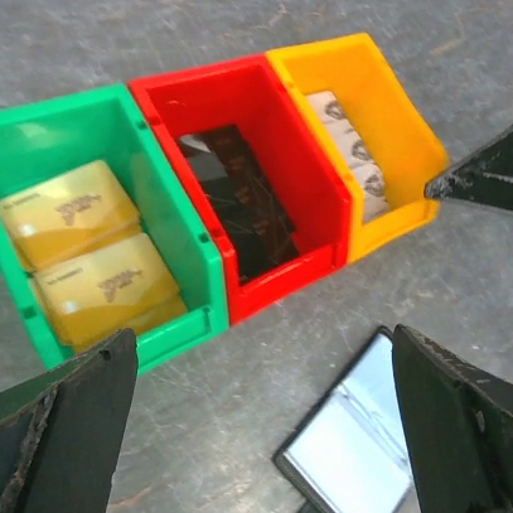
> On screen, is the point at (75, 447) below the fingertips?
yes
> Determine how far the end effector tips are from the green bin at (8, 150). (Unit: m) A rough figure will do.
0.26 m
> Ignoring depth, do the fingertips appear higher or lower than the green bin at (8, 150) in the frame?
lower
